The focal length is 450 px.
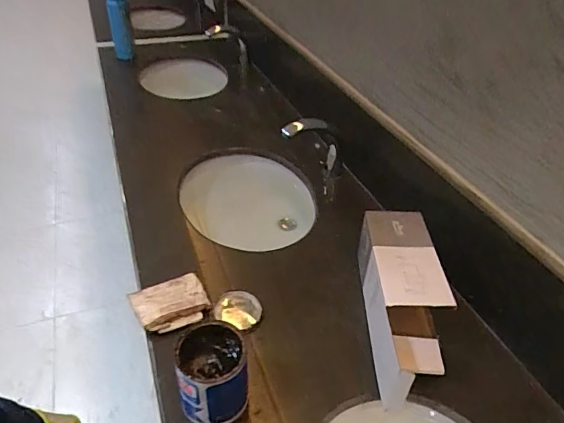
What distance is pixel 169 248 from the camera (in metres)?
1.102

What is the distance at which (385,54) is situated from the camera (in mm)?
997

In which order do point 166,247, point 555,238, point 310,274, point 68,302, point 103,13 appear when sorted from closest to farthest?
point 555,238, point 310,274, point 166,247, point 103,13, point 68,302

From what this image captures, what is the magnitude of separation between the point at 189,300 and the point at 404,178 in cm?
68.3

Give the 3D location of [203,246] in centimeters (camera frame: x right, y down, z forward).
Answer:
(-16.9, 7.5, 97.8)

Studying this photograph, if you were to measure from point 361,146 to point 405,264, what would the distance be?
0.477m

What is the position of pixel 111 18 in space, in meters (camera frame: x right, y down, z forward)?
(-0.619, -0.702, 1.632)

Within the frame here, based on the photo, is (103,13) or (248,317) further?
(103,13)

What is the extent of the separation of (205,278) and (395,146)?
0.596m

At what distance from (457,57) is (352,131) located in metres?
0.323

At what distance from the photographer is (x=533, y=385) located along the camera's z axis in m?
0.772

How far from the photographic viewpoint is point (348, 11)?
78.1 centimetres

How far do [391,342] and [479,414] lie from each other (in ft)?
0.688

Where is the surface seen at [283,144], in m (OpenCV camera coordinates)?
(0.005, -0.190, 1.264)

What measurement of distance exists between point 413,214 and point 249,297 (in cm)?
36.0

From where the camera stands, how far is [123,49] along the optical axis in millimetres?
1773

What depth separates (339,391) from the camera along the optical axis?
73.3 cm

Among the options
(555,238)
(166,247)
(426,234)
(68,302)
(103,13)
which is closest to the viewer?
(555,238)

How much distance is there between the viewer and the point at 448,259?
0.979m

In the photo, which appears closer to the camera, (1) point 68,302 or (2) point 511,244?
(2) point 511,244

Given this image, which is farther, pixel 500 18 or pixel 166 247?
pixel 166 247

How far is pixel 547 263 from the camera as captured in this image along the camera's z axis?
73.8 cm

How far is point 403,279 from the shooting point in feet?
2.452
